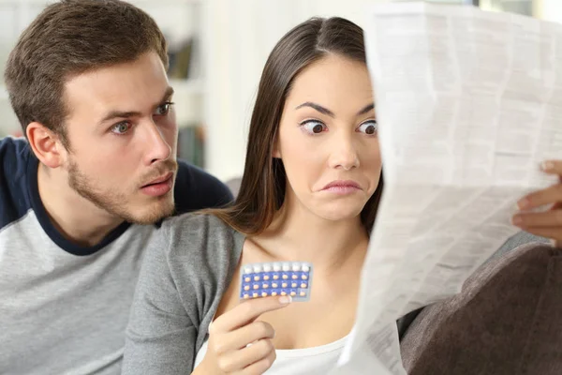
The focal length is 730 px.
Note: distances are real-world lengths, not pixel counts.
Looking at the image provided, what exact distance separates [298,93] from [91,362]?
817 mm

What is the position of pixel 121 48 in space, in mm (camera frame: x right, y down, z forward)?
(-333, -290, 1519)

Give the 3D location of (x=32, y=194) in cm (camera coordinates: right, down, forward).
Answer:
(-57, 2, 166)

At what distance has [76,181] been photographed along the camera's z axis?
1.62 m

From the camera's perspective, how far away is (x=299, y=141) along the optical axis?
1199mm

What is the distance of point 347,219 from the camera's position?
54.0 inches

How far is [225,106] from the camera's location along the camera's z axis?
425cm

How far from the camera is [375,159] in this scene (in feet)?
3.90

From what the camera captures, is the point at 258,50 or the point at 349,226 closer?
the point at 349,226

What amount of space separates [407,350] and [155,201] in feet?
1.96

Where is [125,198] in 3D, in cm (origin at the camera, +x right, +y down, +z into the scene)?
(-33, 2, 155)

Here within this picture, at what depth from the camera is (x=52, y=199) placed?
1.68 metres

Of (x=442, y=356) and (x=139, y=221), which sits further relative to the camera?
(x=139, y=221)

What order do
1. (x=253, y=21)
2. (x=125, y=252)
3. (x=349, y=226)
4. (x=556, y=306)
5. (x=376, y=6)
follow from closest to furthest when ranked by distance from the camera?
(x=376, y=6), (x=556, y=306), (x=349, y=226), (x=125, y=252), (x=253, y=21)

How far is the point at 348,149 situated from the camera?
1.14 meters

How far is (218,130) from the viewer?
13.9 ft

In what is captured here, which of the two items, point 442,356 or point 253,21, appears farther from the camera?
point 253,21

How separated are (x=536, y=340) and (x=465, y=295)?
0.14m

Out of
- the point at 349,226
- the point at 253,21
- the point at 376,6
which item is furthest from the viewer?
the point at 253,21

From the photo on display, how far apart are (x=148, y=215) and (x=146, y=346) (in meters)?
0.32

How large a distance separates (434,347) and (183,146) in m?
3.25

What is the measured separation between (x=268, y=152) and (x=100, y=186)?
1.50 feet

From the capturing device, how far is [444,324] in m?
1.21
